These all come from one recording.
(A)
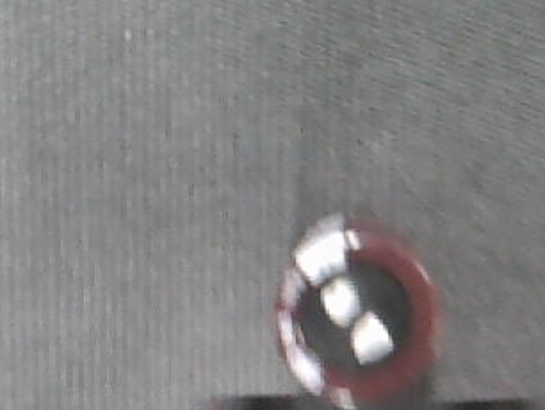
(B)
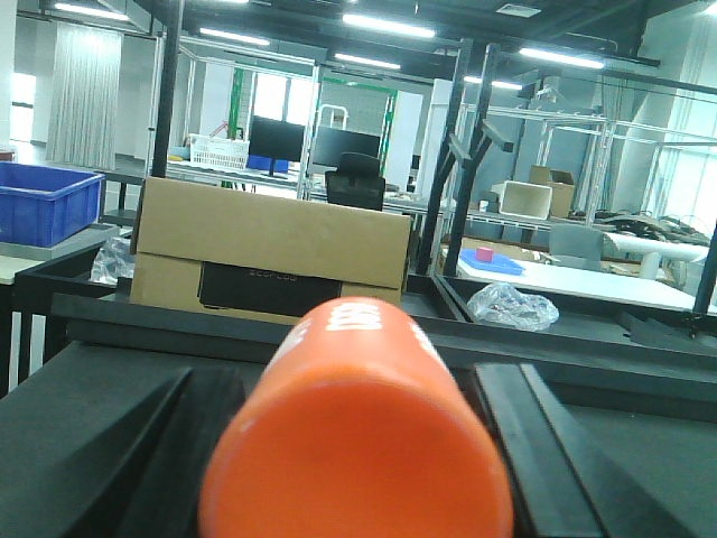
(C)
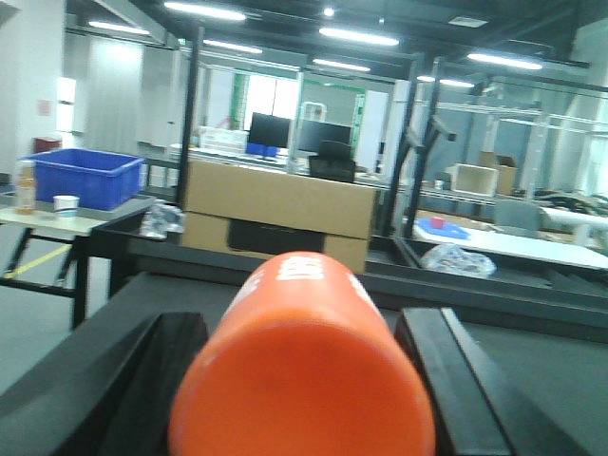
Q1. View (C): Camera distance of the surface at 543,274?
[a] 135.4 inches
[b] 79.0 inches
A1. [b]

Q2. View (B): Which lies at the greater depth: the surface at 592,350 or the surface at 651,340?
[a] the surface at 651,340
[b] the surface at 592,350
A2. [a]

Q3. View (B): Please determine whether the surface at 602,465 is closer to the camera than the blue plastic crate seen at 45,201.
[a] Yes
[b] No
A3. [a]

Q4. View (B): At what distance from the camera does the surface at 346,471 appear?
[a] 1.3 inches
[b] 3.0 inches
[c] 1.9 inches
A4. [b]

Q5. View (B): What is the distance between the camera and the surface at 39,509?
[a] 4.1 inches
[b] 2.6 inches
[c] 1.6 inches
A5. [b]

